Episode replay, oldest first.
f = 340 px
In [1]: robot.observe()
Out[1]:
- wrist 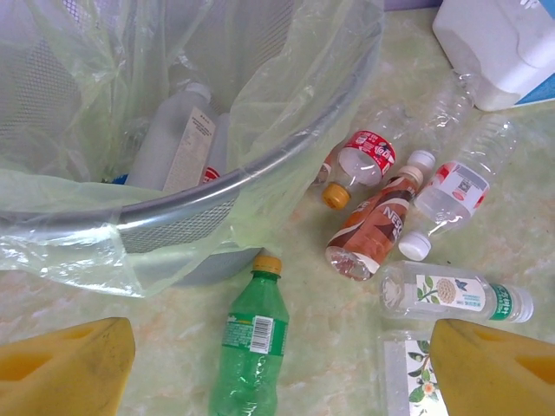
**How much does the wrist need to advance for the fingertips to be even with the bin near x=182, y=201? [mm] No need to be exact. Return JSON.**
{"answer_mm": 31}

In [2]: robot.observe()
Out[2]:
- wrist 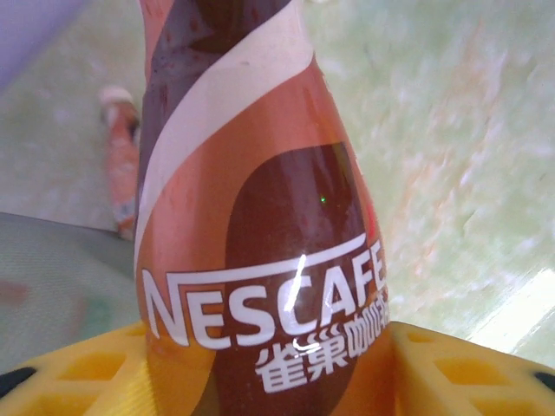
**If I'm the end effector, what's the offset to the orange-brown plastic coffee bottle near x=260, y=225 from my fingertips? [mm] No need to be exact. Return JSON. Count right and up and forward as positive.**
{"right_mm": -4, "up_mm": 40, "forward_mm": -18}

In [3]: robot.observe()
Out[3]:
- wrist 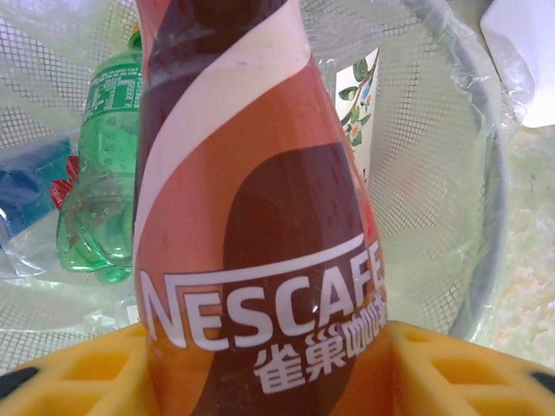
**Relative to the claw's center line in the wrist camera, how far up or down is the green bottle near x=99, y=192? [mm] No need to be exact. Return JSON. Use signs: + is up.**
{"up_mm": 7}

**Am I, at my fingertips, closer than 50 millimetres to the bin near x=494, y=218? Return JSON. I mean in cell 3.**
{"answer": false}

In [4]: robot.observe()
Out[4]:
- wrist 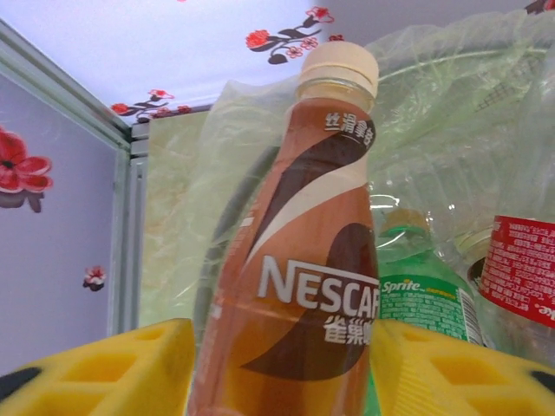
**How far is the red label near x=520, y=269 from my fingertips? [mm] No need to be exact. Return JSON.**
{"answer_mm": 82}

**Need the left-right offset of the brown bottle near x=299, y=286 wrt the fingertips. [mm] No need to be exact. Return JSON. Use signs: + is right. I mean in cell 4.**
{"right_mm": 5}

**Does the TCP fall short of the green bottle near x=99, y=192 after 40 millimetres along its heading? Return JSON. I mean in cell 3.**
{"answer": true}

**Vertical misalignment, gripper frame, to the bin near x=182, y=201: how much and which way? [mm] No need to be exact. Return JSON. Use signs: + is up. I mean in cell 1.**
{"up_mm": 19}

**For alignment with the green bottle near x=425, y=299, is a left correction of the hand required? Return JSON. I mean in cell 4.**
{"answer": false}

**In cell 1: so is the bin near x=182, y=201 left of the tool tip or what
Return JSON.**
{"answer": true}

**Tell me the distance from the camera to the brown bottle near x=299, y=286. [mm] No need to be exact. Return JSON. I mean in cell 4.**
{"answer_mm": 90}

